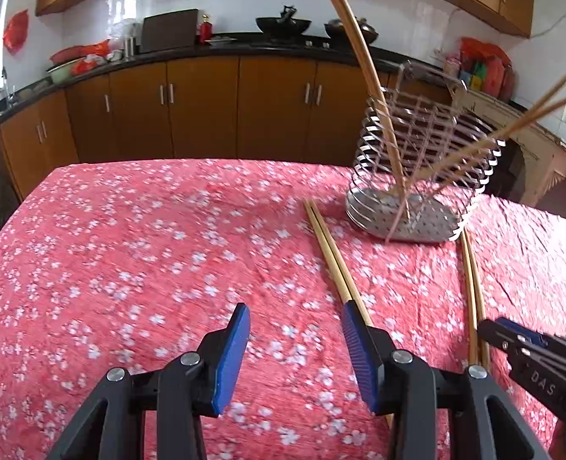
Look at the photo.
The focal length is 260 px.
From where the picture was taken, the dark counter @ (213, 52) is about 40.1 in away.
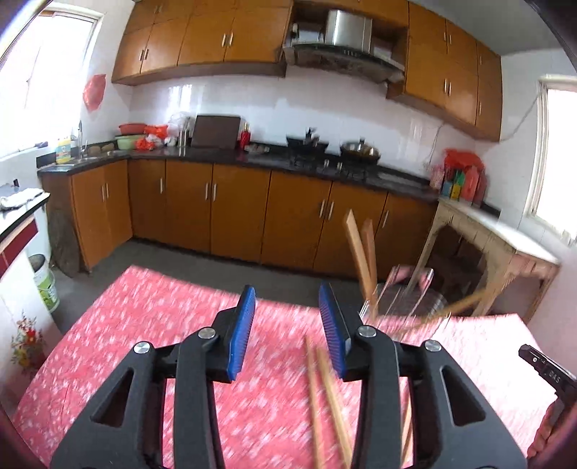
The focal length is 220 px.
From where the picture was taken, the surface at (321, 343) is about 14.2 in away.
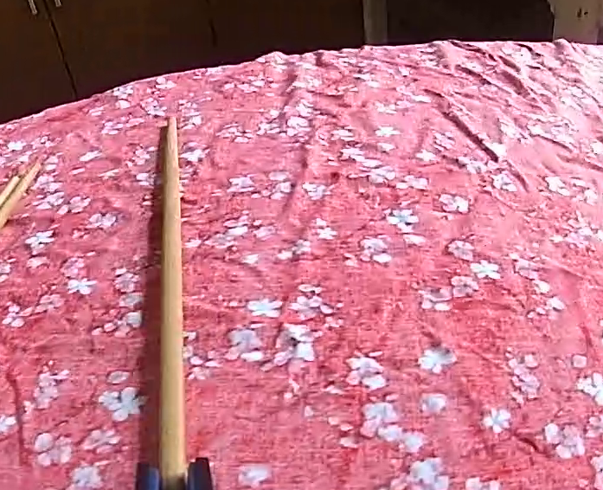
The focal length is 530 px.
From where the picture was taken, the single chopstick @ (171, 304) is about 6.3 in away.
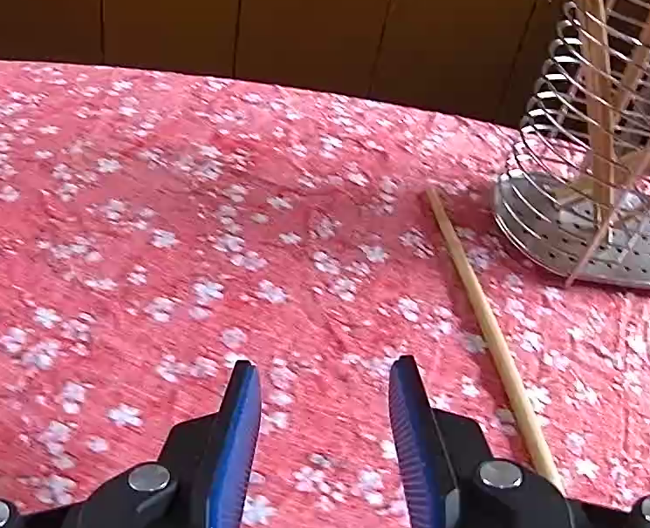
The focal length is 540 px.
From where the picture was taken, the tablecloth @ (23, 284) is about 7.9 in away.
